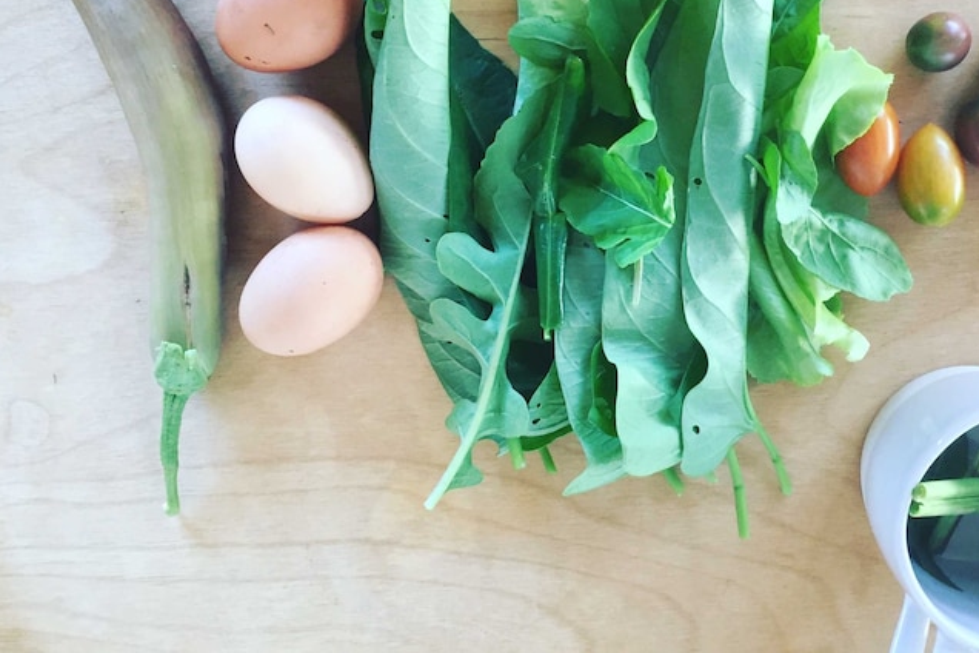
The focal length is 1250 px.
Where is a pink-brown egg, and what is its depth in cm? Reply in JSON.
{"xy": [288, 8], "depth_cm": 40.8}
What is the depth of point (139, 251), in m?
0.46
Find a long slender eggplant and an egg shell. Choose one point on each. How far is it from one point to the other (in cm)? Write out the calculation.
Long slender eggplant: at (167, 156), depth: about 43.3 cm
Egg shell: at (311, 290), depth: about 41.0 cm
Gap across the image: about 7.2 cm
Depth gap = 43.3 - 41.0 = 2.3 cm
Straight-line distance = sqrt(gap across the image^2 + depth gap^2) = sqrt(7.2^2 + 2.3^2) = 7.6 cm
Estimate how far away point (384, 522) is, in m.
0.46
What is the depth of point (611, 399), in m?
0.43
